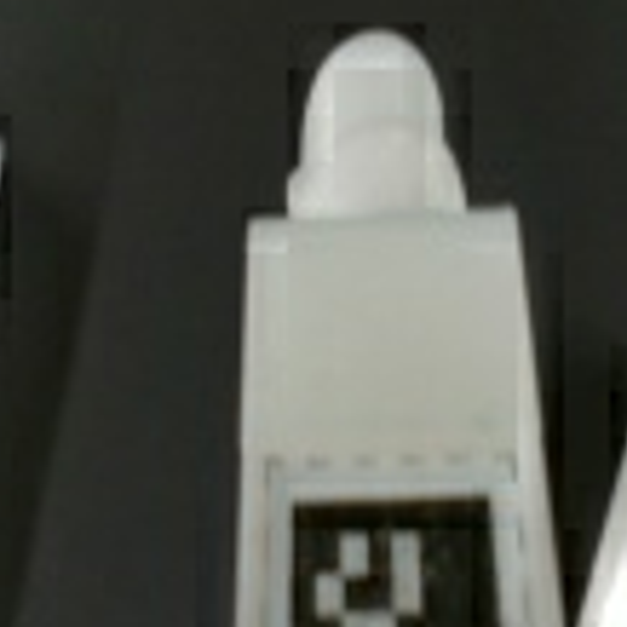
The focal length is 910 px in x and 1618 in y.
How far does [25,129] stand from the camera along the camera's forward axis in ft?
0.923

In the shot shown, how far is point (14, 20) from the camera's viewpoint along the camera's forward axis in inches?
11.17

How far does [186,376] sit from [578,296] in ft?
0.371

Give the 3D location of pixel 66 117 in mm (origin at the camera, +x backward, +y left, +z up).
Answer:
(-280, 75, 33)

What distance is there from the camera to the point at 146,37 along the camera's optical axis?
27.6cm

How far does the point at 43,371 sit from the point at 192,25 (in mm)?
74

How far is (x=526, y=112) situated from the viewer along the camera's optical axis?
256 millimetres

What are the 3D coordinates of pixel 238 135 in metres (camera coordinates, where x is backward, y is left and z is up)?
(-0.270, 0.022, 0.029)

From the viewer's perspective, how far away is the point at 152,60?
27.5 centimetres

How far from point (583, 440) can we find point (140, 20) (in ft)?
0.481

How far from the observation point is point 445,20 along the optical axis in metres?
0.260

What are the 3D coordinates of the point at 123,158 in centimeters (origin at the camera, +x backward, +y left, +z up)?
(-27.6, 5.7, 2.6)

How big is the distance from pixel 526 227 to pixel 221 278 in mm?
88

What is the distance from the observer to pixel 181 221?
0.272 meters

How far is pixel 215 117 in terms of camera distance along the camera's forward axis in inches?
10.67

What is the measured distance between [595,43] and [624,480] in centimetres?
6.9

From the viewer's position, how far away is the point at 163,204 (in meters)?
0.273

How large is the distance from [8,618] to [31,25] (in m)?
0.101
